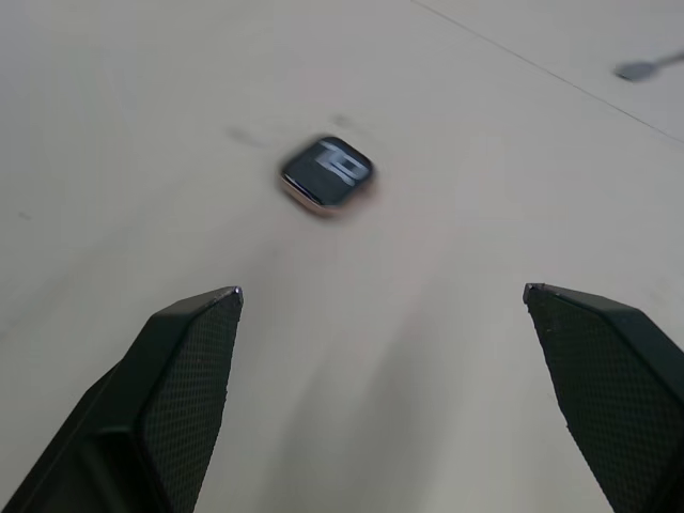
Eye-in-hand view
Depth-wise, of point x=366, y=202 and point x=564, y=320, the nearer is point x=564, y=320.
Point x=617, y=448 lies at roughly 69 mm from the camera.
Point x=651, y=62 lies at roughly 354 mm from the camera.
Between point x=651, y=62 and point x=565, y=384, the distance is 395 mm.
The distance from the camera to point x=565, y=384 is 86 mm.
The range from the camera to point x=339, y=448 is 144 mm.
